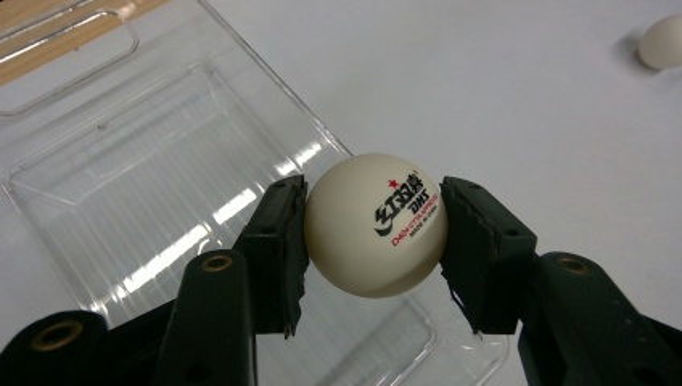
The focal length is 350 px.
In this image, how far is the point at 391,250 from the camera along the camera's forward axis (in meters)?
0.08

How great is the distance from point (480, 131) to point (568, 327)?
226mm

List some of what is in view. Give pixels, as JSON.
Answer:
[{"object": "clear plastic bin", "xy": [137, 184]}]

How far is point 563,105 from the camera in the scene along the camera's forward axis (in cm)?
27.3

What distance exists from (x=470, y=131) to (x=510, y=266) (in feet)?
0.68

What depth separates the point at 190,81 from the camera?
251mm

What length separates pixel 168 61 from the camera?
0.26 meters

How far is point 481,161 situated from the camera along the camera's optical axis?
0.25 meters

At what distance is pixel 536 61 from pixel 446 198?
25.7 cm

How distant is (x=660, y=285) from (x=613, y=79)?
164 millimetres

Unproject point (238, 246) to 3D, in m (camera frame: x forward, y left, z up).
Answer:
(0.075, 0.022, -0.012)

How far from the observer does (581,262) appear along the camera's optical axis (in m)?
0.07

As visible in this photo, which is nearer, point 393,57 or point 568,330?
point 568,330

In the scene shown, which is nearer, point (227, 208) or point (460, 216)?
point (460, 216)

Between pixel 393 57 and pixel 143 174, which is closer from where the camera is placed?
pixel 143 174

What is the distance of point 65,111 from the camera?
23.6cm

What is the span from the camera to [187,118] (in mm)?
242

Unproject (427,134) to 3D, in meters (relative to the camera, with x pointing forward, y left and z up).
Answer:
(0.254, -0.063, 0.043)
